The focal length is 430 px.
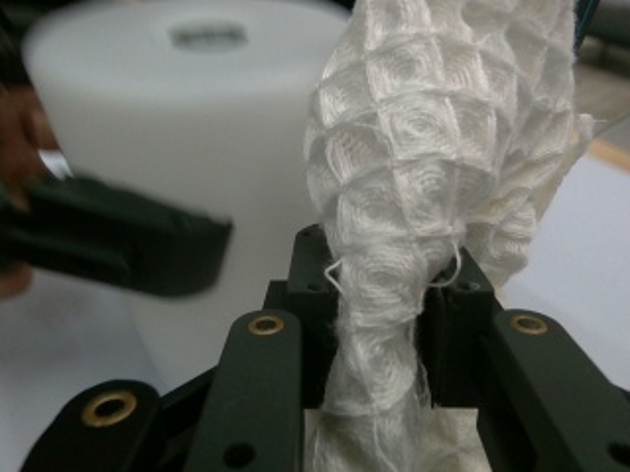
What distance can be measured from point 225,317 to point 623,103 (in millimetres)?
2966

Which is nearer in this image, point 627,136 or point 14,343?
point 14,343

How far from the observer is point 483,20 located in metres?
0.076

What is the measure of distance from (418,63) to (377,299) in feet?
0.138

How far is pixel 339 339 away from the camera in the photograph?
7.9 centimetres

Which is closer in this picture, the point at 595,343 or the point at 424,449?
the point at 424,449

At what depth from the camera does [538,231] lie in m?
0.286

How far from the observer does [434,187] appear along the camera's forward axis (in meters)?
0.073

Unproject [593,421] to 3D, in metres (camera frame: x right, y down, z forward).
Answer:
(0.034, 0.023, 0.050)

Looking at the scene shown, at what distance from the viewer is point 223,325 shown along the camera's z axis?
6.14 inches

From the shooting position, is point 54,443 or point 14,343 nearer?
point 54,443

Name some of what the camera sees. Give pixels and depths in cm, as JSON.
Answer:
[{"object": "bunched white waffle cloth", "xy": [443, 126], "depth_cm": 7.2}]

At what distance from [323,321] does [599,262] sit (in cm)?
25.8

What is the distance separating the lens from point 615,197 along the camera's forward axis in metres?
0.324

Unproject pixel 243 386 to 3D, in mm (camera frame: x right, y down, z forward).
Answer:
(-10, 20, 59)

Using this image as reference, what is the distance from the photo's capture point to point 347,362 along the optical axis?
77 millimetres

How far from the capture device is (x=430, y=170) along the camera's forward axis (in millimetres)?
72

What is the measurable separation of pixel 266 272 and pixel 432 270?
0.225 ft
